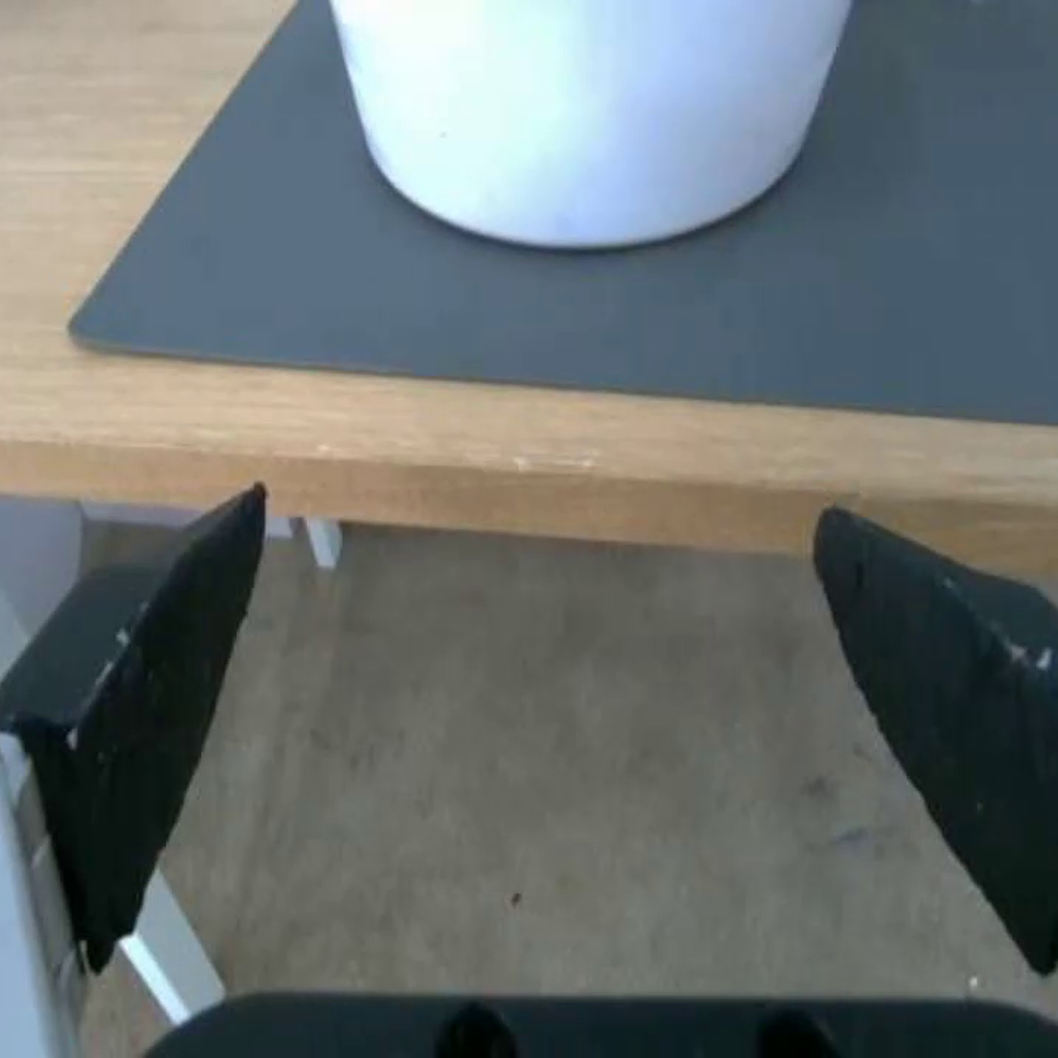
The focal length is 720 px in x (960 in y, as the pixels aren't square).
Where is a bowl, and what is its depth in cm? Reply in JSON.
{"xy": [587, 121], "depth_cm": 21.8}
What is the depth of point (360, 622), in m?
1.141
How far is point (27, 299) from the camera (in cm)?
26.1
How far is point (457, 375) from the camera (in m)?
0.225
